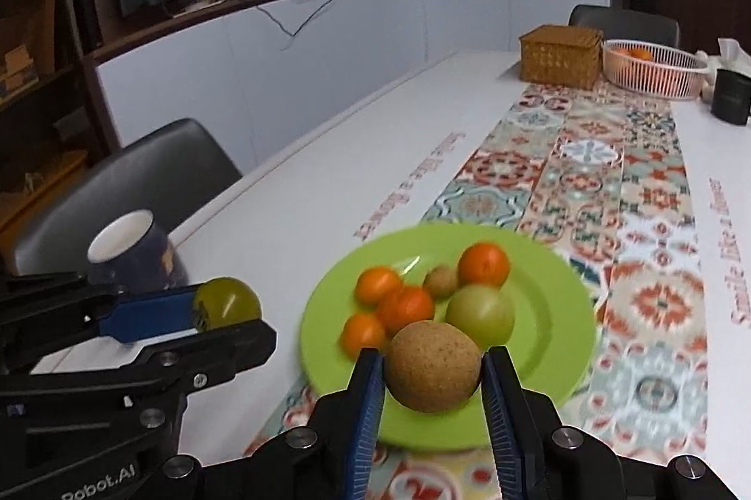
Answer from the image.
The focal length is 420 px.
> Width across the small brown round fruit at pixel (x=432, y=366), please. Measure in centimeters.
2.7 cm
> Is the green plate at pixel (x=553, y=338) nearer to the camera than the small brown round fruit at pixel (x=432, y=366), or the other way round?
The small brown round fruit
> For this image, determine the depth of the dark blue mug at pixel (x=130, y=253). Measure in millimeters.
291 mm
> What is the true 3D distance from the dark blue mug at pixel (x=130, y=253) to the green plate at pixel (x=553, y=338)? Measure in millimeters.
350 mm
